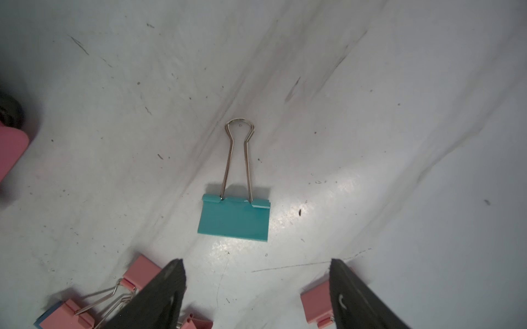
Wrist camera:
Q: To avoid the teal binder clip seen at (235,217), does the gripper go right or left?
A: Right
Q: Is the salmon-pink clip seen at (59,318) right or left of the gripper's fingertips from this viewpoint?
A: Left
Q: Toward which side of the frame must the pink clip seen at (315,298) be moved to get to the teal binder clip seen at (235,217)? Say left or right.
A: Left
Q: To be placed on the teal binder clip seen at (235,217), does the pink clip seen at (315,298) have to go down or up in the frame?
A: Up
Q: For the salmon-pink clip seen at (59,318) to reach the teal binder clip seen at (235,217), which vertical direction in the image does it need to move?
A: Up
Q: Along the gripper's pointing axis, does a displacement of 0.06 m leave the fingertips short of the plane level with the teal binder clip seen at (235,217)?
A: No
